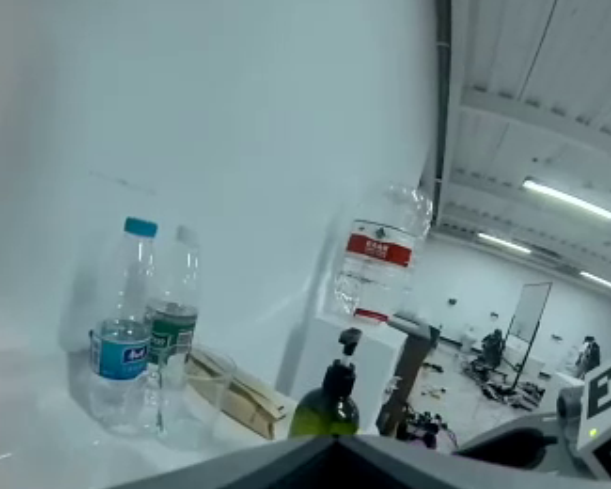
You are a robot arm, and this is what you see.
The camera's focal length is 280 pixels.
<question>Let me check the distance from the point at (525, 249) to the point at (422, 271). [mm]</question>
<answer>1775 mm</answer>
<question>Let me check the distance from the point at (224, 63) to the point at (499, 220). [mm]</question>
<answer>4924 mm</answer>
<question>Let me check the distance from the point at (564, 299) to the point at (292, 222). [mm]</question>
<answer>5399 mm</answer>
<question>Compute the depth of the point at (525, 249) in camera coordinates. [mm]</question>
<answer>3845 mm</answer>
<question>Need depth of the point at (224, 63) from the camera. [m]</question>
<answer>0.409 m</answer>
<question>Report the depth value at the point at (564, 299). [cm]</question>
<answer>365.7 cm</answer>
